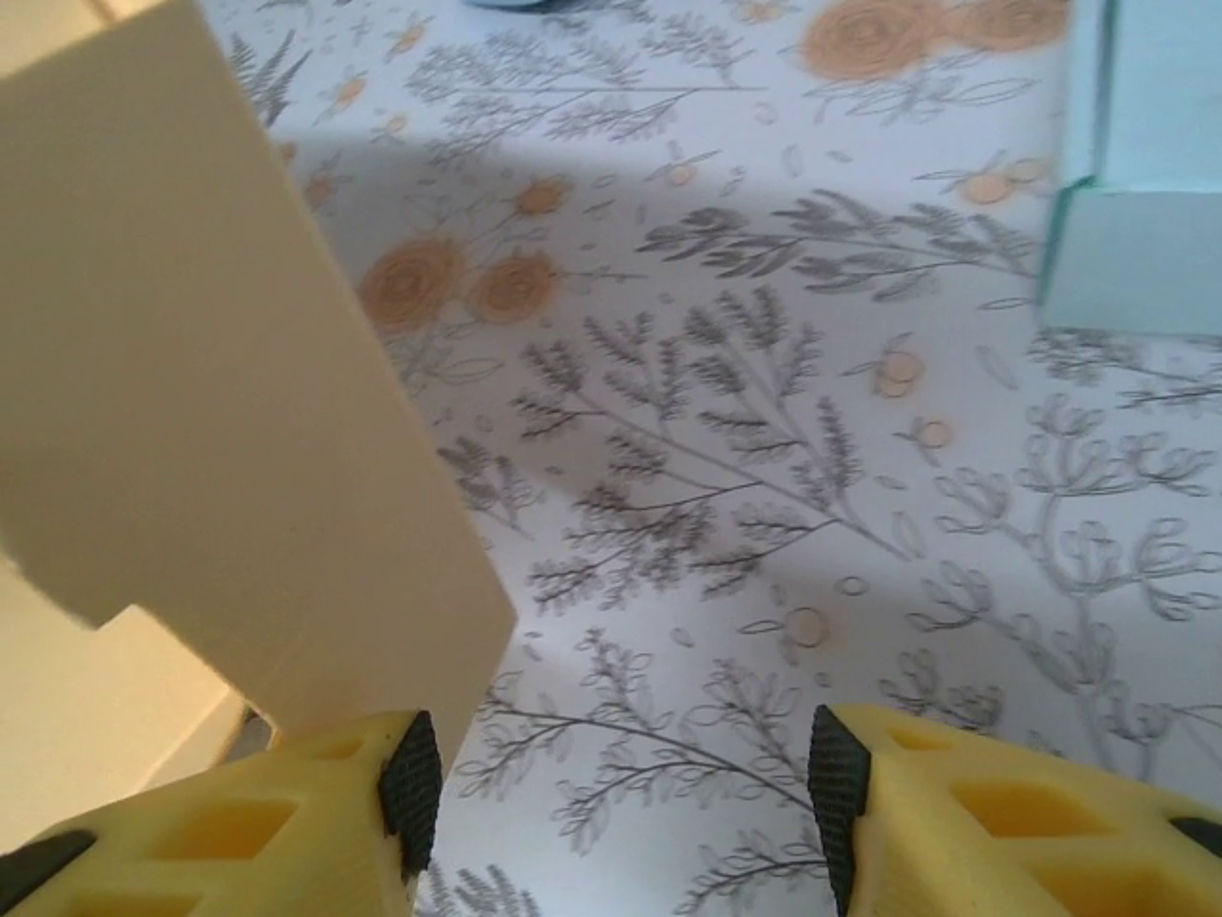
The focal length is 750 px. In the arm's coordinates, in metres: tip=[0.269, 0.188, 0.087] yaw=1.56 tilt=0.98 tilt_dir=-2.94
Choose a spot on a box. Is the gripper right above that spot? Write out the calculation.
Box: pixel (1135, 266)
Going straight down, the gripper lands at: (732, 793)
Error right in the image ≈ 0.099 m
Error up in the image ≈ 0.094 m
Image right, in the arm's axes = (cos(yaw), sin(yaw)) = (cos(1.56), sin(1.56)) = (0.011, 1.000)
Image up, in the arm's axes = (-sin(yaw), cos(yaw)) = (-1.000, 0.011)
Move = error right × image right + error up × image up = 0.099 × (0.011, 1.000) + 0.094 × (-1.000, 0.011) = (-0.093, 0.100) m
Goal = tip + move = (0.269, 0.188) + (-0.093, 0.100) = (0.176, 0.288) m
Length of the move = √((-0.093)² + 0.100²) = 0.137 m
Lined up (within 0.02 m)? 0.137 ≥ 0.02, so no
